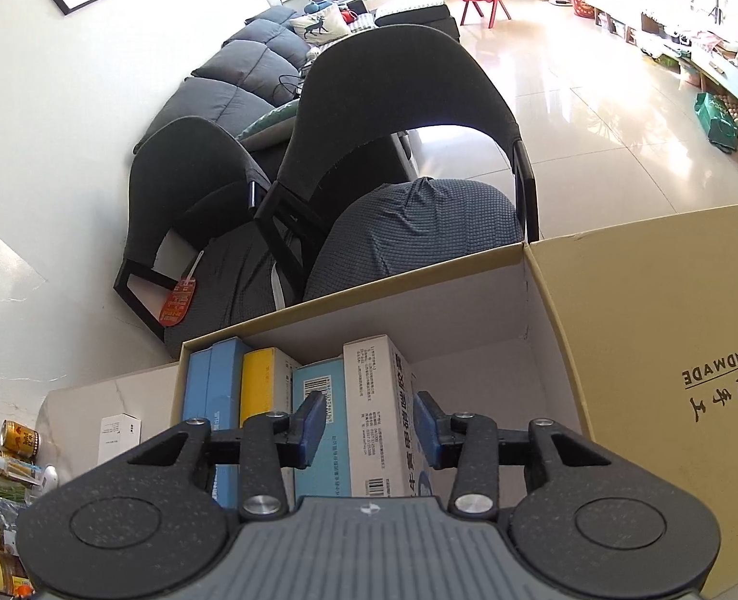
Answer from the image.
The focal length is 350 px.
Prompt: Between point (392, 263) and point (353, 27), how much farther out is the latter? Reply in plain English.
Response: In this image, point (353, 27) is behind point (392, 263) by roughly 1363mm.

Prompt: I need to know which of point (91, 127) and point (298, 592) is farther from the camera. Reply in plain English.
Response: Between point (298, 592) and point (91, 127), the one that lies farther from the camera is point (91, 127).

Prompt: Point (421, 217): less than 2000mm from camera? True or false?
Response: true

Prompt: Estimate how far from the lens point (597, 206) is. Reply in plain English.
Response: The camera depth at point (597, 206) is 1134mm.

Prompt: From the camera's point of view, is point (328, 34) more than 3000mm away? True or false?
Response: false

